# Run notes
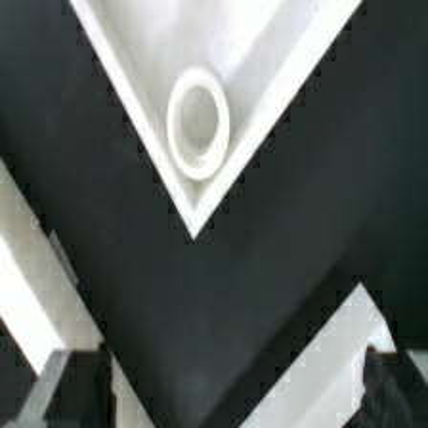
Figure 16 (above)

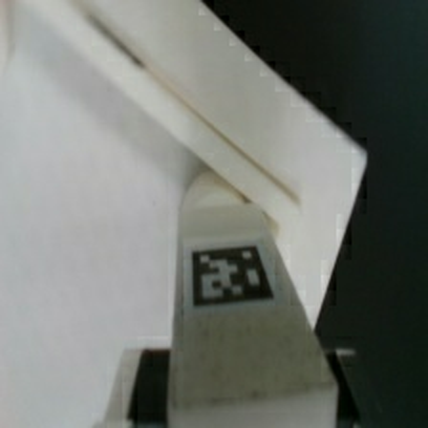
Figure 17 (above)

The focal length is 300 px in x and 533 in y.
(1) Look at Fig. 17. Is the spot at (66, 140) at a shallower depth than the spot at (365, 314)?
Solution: yes
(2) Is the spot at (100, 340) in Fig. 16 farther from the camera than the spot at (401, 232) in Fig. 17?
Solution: yes
